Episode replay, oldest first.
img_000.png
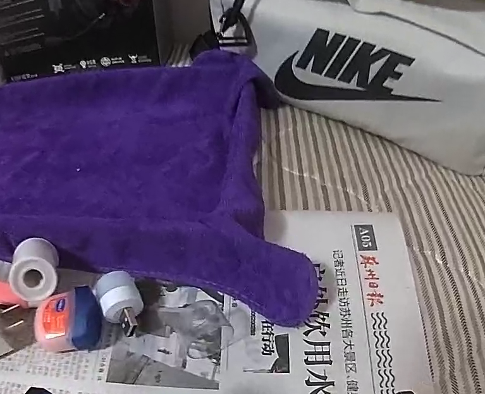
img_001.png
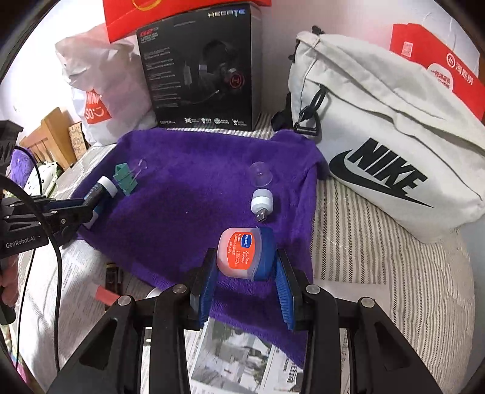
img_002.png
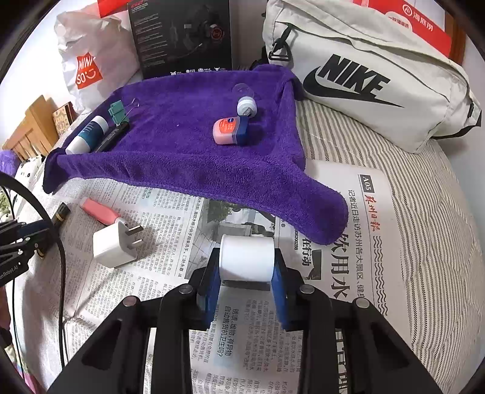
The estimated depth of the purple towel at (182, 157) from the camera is 5.1 in.
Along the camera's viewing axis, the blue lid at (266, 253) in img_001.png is 4.2 in out.
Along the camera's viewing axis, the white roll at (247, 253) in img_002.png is 4.0 in out.
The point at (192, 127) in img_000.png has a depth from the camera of 13.2 in.
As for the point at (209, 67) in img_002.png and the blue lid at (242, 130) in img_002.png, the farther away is the point at (209, 67) in img_002.png.
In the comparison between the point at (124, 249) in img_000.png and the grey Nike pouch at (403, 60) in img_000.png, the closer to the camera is the point at (124, 249) in img_000.png.
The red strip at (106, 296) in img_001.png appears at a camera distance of 5.1 in.
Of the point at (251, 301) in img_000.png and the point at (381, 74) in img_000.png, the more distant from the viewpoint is the point at (381, 74) in img_000.png.
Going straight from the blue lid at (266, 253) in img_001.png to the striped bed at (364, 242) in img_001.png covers 5.9 in.
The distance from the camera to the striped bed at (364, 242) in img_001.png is 7.3 in.
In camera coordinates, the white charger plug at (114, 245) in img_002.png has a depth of 4.2 in.
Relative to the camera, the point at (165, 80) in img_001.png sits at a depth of 10.3 in.
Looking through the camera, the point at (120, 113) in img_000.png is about 14.1 in away.
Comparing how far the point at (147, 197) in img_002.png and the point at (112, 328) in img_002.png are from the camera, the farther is the point at (147, 197) in img_002.png.
